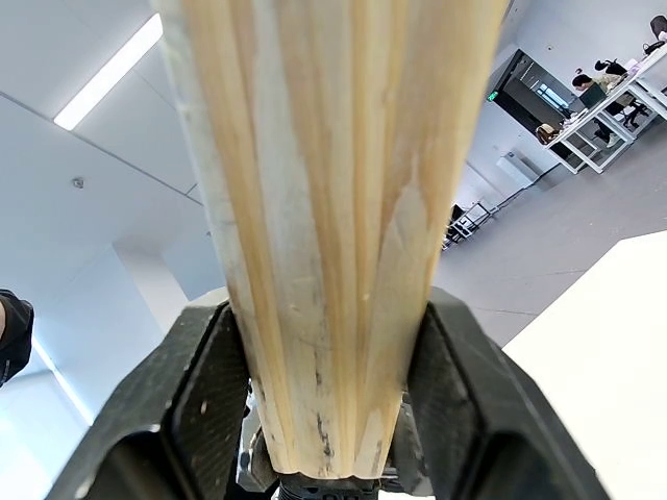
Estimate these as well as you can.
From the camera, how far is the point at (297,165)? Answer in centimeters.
5.4
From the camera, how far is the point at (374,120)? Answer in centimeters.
5.1
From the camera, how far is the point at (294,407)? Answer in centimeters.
8.5
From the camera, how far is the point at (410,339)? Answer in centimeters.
7.2
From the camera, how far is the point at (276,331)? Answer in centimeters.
7.0
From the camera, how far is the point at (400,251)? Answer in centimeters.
6.0
